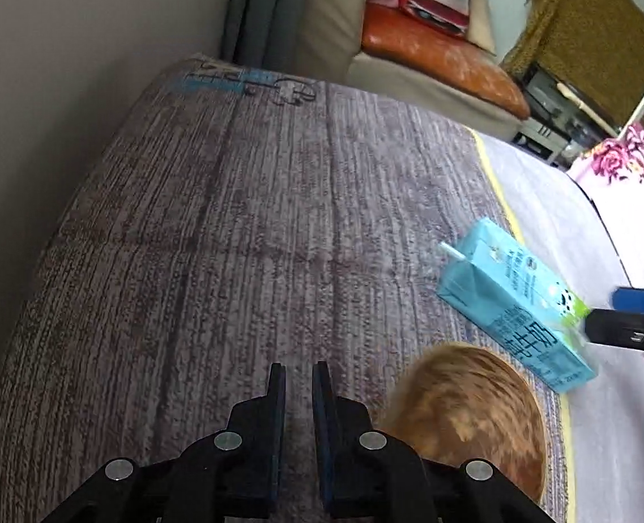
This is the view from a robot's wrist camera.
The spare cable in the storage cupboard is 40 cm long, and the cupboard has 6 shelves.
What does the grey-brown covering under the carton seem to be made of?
Woven fabric

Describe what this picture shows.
A black gripper reaches over a table with a grey-brown striped cloth, where a light blue drink carton lies near a round brown object, with a sofa in the background.

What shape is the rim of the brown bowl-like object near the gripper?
Round

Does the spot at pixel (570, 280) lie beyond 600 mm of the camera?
No

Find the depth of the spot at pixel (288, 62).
Approx. 863 mm

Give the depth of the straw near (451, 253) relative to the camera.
Approx. 190 mm

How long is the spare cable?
40 cm

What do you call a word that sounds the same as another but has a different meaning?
A homophone

